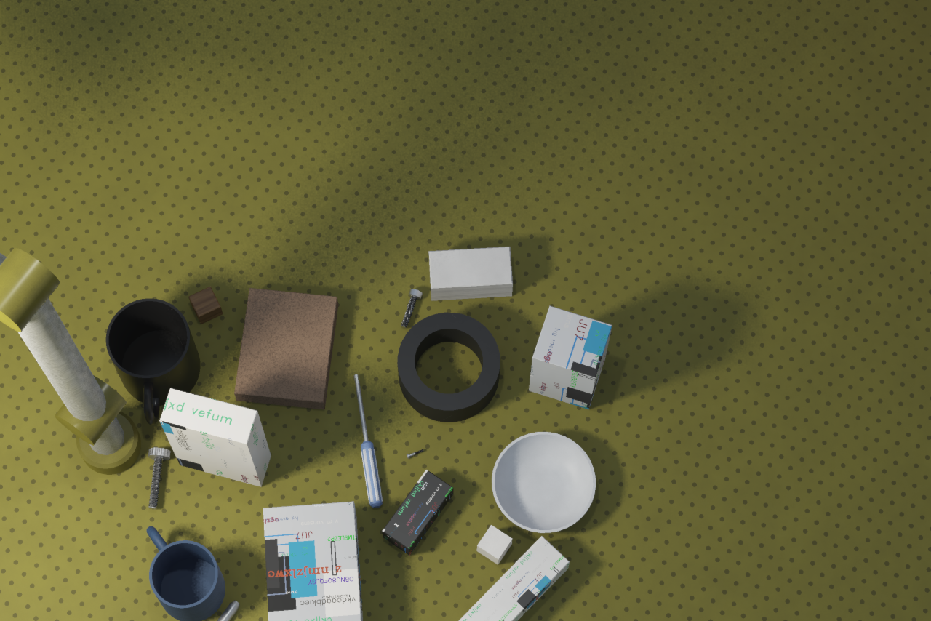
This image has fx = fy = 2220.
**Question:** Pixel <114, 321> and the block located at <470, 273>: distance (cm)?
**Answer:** 40

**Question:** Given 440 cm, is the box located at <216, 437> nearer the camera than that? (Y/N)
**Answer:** Y

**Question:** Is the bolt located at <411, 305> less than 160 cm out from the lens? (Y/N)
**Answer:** N

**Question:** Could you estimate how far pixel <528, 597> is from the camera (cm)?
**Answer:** 239

